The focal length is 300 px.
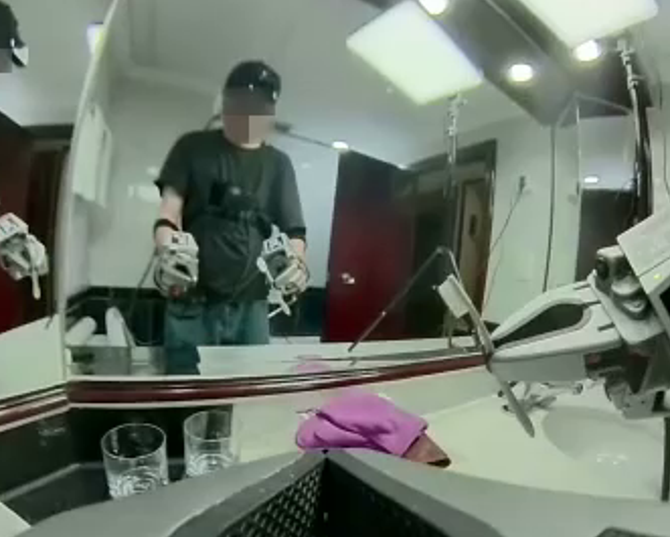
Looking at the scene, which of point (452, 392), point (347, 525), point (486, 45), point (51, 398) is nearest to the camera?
point (347, 525)

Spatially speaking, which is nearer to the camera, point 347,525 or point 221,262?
point 347,525

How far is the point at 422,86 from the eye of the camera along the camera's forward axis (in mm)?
1060

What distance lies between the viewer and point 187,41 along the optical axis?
4.375 feet

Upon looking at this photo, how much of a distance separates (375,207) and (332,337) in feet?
3.148

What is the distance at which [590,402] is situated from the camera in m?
0.723

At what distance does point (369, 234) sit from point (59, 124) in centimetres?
238.8

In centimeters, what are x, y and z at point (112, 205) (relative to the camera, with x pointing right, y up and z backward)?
(-122.1, 36.7, -144.7)

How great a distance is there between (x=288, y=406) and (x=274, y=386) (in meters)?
0.044

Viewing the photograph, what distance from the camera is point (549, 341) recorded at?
7.87 inches

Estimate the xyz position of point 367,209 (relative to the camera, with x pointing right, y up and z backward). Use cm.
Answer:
(22.7, 41.4, -212.5)

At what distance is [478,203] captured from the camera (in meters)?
1.785

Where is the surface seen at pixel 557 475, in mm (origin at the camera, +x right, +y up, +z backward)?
(398, -355, -401)

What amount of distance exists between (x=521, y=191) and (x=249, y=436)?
1743 millimetres

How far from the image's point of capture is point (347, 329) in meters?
2.056

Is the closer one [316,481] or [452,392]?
[316,481]

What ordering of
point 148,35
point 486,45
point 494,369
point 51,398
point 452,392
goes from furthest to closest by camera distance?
point 148,35 → point 486,45 → point 452,392 → point 51,398 → point 494,369

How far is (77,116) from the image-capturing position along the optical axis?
0.303 m

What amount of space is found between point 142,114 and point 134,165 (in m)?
0.311

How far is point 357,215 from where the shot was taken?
2081 mm

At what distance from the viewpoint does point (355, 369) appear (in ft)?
1.747

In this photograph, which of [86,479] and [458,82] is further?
[458,82]

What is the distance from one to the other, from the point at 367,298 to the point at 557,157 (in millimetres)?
1456
